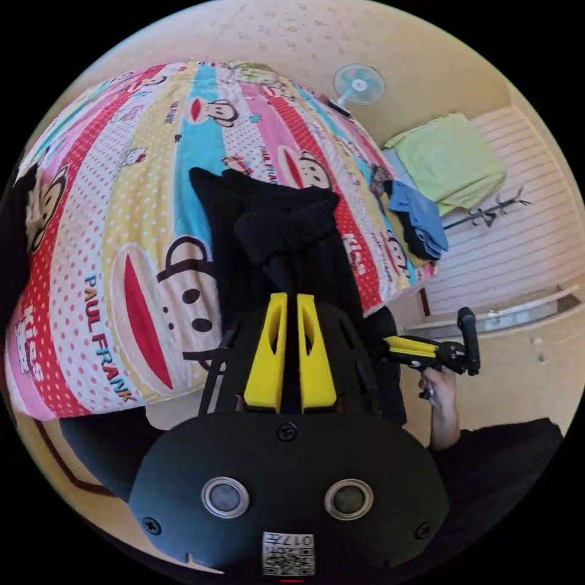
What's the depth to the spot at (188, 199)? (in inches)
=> 8.3 inches
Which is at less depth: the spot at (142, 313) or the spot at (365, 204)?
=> the spot at (142, 313)
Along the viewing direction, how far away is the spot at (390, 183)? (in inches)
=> 21.2 inches
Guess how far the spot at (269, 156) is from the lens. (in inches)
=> 12.9 inches
